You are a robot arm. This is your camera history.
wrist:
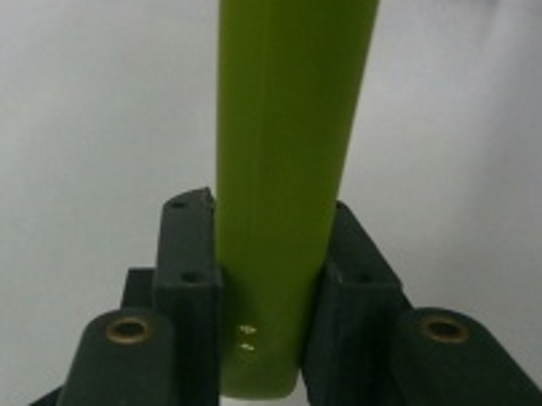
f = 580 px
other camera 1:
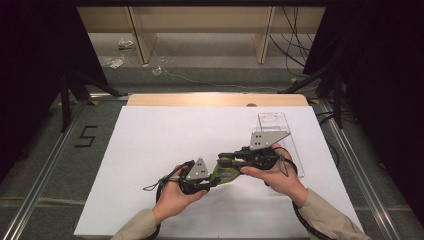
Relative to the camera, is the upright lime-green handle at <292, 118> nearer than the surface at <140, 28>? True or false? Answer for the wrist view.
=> true
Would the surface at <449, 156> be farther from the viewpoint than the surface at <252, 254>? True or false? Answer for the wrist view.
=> true
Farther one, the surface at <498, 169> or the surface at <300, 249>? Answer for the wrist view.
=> the surface at <498, 169>
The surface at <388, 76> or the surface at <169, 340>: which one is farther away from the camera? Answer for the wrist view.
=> the surface at <388, 76>
